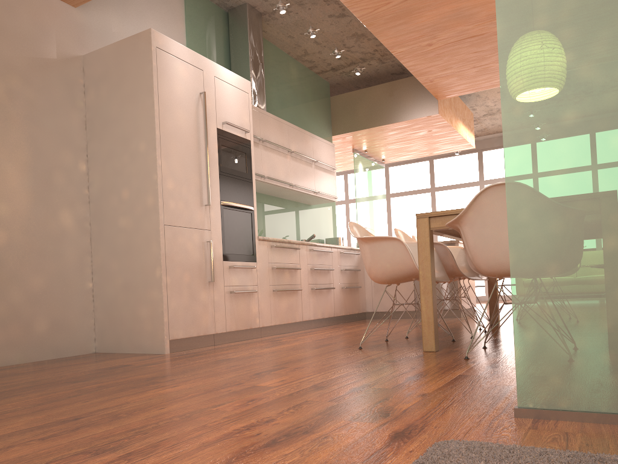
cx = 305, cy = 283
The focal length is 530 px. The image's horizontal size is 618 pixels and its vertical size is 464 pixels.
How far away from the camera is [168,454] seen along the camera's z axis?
1314 millimetres

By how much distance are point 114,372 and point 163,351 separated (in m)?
0.82

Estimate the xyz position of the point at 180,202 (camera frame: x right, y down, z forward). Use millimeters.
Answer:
(-912, -596, 3889)

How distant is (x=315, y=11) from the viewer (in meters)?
5.74

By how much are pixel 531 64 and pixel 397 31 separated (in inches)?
156

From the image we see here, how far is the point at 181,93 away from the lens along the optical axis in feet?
13.0

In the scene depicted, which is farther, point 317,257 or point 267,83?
point 267,83

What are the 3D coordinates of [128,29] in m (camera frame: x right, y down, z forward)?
(-1.48, -2.14, 4.49)

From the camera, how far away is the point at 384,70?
7410 mm

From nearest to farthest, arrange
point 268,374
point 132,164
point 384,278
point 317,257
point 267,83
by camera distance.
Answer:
1. point 268,374
2. point 384,278
3. point 132,164
4. point 317,257
5. point 267,83

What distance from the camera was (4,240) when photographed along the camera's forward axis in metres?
3.48

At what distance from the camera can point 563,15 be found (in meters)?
1.44

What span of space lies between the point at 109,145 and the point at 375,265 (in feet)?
7.11

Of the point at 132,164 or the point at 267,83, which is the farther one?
the point at 267,83

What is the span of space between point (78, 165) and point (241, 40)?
8.19 ft

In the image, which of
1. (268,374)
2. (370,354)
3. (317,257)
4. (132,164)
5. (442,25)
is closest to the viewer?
(268,374)

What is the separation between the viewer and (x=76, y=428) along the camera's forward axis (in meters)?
1.64

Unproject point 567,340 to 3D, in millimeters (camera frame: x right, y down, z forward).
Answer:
(712, 154, 1449)

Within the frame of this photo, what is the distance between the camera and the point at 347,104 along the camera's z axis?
25.0 ft

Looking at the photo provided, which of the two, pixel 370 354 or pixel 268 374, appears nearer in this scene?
pixel 268 374

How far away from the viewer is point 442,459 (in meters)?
1.11

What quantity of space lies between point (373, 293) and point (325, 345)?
3.00 meters

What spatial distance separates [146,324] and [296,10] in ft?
12.8
